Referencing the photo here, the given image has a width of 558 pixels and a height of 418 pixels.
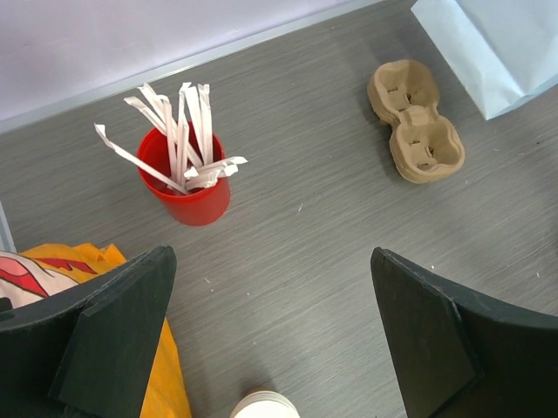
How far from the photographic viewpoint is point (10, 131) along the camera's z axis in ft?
1.88

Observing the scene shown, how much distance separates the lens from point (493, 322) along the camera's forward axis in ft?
0.22

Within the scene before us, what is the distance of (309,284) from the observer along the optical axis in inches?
21.35

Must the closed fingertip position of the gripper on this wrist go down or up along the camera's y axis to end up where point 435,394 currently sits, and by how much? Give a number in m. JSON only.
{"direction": "down", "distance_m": 0.030}

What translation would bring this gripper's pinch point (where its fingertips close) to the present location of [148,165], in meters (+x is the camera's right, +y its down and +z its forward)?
(-0.171, -0.079, 0.304)

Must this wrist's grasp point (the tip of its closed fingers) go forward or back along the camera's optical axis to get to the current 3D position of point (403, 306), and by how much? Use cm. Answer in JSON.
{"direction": "back", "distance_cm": 3.7}

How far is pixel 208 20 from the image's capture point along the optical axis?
0.60 m

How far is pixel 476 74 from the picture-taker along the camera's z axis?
1.608 feet

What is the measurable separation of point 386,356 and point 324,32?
604mm

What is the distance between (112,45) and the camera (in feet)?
1.84

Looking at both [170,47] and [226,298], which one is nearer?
[226,298]

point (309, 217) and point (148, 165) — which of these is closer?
point (148, 165)

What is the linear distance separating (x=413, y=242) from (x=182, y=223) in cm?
38.4

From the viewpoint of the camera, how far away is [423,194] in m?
0.60

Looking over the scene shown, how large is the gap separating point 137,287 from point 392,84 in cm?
61.3

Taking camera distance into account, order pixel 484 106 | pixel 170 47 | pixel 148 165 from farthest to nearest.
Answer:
pixel 170 47 > pixel 484 106 > pixel 148 165

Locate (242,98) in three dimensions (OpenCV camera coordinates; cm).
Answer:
(-6.7, -20.4, 62.2)

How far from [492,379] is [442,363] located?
20 mm

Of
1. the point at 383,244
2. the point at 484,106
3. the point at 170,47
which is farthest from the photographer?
the point at 170,47

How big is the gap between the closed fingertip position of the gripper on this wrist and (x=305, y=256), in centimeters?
41.0

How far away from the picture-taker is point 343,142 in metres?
0.61

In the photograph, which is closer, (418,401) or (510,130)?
(418,401)

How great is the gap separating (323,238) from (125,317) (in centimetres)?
48.0

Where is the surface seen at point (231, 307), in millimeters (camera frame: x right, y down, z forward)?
(-74, 148, 523)

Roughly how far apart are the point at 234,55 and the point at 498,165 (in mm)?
535

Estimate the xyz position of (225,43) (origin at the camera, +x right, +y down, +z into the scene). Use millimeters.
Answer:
(-105, -324, 657)

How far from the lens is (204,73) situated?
0.63 m
